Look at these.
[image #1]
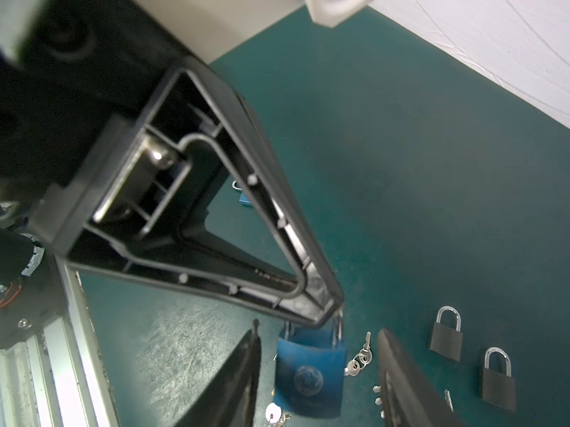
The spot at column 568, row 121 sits 33.2 centimetres from the camera.
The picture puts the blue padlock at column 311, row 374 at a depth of 8.3 centimetres.
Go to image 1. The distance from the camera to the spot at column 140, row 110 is 6.7 centimetres.
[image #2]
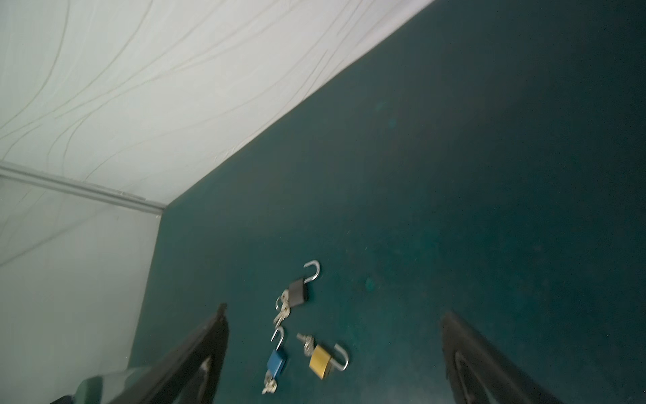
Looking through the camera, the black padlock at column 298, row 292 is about 33.2 centimetres away.
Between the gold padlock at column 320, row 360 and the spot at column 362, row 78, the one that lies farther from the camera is the spot at column 362, row 78.
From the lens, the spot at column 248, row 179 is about 53.5 centimetres away.
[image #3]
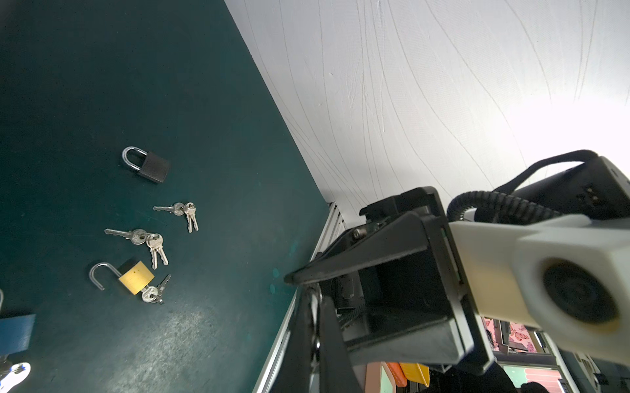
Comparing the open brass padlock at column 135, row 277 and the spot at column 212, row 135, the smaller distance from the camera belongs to the open brass padlock at column 135, row 277.
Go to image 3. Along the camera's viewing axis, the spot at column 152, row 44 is 33.8 centimetres out.
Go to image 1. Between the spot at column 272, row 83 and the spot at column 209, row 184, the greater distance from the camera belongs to the spot at column 272, row 83.
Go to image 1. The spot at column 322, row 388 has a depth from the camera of 8.3 centimetres.
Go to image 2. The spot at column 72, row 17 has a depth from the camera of 34.2 centimetres.
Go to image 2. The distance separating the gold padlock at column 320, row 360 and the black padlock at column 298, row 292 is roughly 8.5 centimetres.
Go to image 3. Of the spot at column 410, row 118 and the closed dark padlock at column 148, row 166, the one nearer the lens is the closed dark padlock at column 148, row 166.
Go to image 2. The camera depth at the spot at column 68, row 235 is 62.3 centimetres.
